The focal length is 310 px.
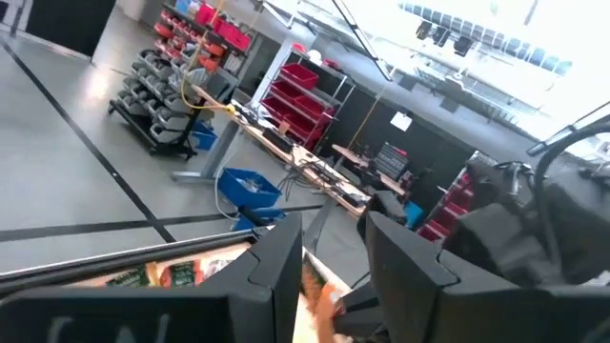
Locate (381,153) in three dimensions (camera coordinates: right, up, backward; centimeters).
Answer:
(115.6, 32.0, -481.1)

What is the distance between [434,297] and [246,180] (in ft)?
10.891

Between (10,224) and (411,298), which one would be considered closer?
(411,298)

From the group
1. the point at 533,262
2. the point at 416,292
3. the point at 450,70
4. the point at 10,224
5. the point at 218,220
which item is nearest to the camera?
the point at 416,292

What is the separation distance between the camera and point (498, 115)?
4265mm

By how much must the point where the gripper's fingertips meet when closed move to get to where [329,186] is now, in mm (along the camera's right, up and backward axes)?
(136, -61, -1970)

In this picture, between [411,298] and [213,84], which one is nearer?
[411,298]

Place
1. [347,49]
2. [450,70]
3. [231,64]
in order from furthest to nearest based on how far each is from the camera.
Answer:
[347,49], [450,70], [231,64]

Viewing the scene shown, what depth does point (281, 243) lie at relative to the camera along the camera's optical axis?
0.079 metres

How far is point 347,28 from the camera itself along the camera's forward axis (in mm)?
4940

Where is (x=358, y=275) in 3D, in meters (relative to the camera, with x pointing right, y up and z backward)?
(0.508, -1.004, -3.048)

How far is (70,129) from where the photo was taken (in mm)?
2483

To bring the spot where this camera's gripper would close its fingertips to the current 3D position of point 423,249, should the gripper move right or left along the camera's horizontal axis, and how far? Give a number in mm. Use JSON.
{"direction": "right", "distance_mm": 18}

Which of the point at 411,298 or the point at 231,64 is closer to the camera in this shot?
the point at 411,298

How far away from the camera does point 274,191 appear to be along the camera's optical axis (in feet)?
10.644

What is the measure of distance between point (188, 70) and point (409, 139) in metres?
3.368

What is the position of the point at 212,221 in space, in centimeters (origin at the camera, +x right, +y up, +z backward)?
(-75.7, -37.4, -244.7)

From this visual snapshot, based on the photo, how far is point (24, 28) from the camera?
350.5 cm

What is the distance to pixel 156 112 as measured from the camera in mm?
2865

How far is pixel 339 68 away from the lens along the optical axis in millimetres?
5230

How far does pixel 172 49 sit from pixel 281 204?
6.251 feet

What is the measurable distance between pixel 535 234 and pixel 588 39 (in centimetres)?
389.3

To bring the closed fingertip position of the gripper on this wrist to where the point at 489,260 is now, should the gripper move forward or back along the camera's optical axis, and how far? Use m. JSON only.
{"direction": "forward", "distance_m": 0.085}

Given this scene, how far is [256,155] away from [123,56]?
255.4 centimetres

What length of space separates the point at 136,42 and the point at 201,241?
17.708ft

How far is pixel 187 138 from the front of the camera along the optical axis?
3.126 meters

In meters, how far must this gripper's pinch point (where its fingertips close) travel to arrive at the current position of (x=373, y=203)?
0.185
